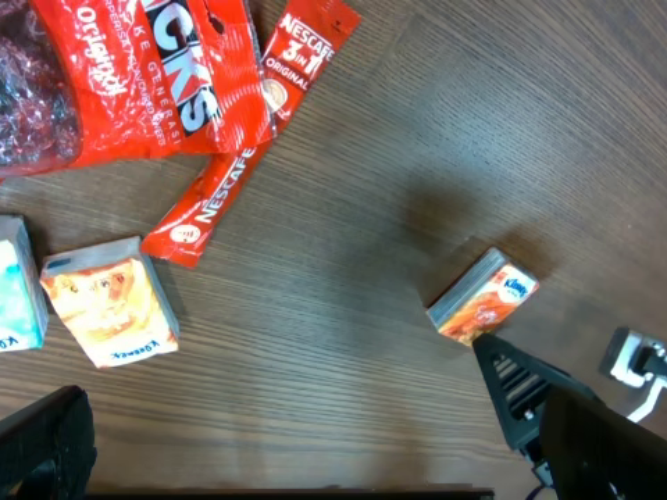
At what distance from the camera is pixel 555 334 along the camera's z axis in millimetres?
449

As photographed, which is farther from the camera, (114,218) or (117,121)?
(114,218)

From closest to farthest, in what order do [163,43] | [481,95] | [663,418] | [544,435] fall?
[544,435]
[163,43]
[481,95]
[663,418]

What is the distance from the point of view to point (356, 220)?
286 mm

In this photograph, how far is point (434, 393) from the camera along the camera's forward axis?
454 mm

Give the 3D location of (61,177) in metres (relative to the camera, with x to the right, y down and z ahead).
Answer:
(-0.132, -0.035, 0.213)

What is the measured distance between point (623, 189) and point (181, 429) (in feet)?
1.296

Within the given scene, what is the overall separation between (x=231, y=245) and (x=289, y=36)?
12.3 centimetres

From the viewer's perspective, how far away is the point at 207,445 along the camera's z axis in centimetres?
39.2

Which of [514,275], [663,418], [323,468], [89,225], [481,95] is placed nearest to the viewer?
[89,225]

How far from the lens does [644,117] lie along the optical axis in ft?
0.997

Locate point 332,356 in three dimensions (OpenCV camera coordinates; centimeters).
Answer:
(-0.1, 8.6, 36.5)

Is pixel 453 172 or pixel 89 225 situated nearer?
pixel 89 225

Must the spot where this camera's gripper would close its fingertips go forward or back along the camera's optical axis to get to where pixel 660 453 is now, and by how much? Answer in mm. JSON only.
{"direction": "back", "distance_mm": 29}

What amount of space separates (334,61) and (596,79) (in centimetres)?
16.6

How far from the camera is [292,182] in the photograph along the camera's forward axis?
10.01 inches

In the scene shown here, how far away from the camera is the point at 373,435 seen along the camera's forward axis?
1.544ft

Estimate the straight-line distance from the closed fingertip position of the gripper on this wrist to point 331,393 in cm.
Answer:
31.7

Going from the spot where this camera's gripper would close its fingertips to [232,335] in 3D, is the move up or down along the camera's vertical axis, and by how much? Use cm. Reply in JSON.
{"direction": "down", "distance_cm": 2.6}

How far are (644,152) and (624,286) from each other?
0.518 ft

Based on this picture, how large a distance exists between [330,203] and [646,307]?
390mm

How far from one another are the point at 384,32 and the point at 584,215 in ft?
0.743

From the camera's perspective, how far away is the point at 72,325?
0.238m

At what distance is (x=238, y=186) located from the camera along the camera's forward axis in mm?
233

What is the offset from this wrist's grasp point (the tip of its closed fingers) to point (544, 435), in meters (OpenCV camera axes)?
(0.049, 0.005, 0.001)

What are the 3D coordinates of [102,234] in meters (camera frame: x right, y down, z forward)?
(-0.125, -0.009, 0.239)
